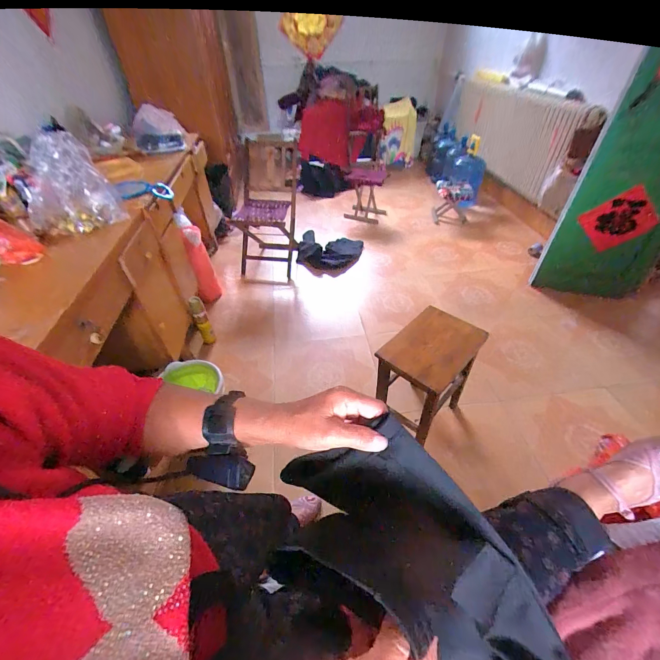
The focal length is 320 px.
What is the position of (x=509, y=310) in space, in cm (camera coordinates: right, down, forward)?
(105.1, -11.2, 188.2)

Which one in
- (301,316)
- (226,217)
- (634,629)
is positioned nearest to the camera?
(634,629)

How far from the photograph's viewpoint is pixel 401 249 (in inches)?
106.17

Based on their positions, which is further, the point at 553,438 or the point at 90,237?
the point at 553,438

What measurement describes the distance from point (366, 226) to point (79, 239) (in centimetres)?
212.6

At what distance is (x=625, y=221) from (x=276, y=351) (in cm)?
206.9

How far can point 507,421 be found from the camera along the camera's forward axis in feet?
4.412

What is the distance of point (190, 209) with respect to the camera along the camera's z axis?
7.459ft

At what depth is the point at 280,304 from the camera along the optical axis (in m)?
2.049

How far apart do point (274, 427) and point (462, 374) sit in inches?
41.82

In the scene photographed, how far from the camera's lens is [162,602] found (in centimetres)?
25.6

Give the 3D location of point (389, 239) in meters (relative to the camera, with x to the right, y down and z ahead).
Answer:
(0.506, -0.771, 2.746)

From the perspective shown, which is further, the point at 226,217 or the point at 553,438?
the point at 226,217

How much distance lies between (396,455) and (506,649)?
9.53 inches

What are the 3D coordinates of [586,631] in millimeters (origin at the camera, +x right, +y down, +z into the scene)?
(347, 408, 434)

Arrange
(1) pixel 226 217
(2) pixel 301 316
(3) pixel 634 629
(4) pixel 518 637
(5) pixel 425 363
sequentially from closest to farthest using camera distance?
(4) pixel 518 637 → (3) pixel 634 629 → (5) pixel 425 363 → (2) pixel 301 316 → (1) pixel 226 217

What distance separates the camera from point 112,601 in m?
0.226

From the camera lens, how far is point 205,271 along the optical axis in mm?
1896

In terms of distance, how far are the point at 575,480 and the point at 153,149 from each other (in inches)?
91.13

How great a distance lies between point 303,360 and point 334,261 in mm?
955

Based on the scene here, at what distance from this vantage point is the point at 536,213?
92.81 inches

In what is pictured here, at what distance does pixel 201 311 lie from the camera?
1.651 metres

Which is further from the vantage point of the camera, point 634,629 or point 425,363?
point 425,363
